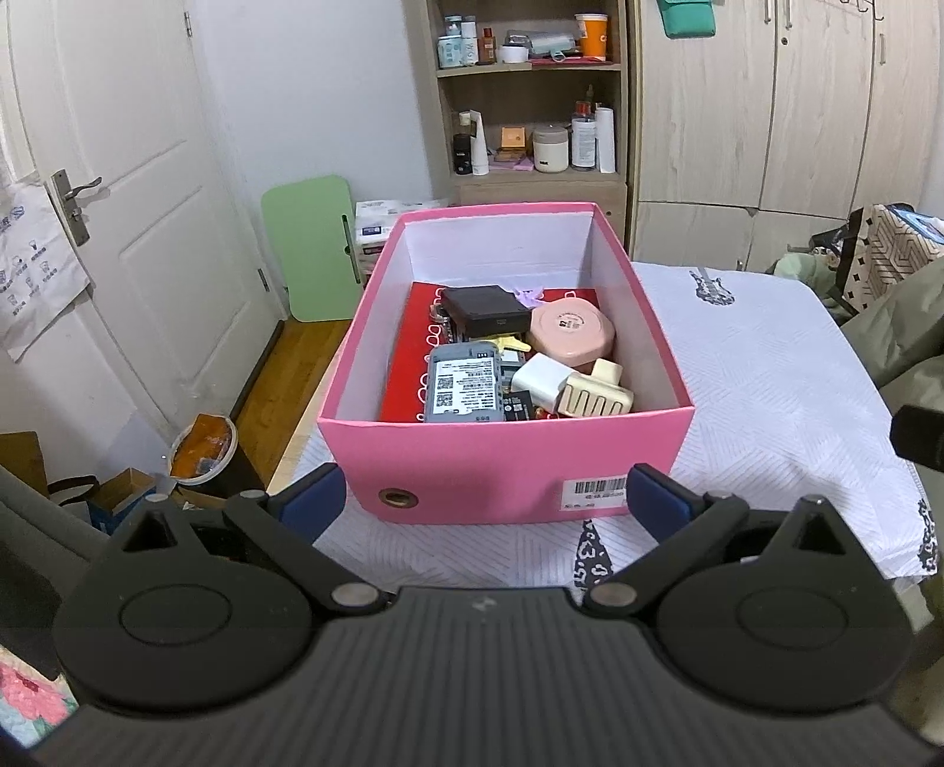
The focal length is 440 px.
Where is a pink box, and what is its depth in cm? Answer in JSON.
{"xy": [502, 466], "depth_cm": 23.9}
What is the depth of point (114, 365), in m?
0.86
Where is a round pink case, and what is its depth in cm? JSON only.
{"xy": [571, 328], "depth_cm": 39.0}
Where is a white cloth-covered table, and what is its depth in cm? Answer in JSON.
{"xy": [767, 378], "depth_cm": 36.7}
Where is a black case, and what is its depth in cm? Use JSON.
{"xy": [487, 308], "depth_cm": 38.5}
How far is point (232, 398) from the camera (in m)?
1.38
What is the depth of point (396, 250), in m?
0.42
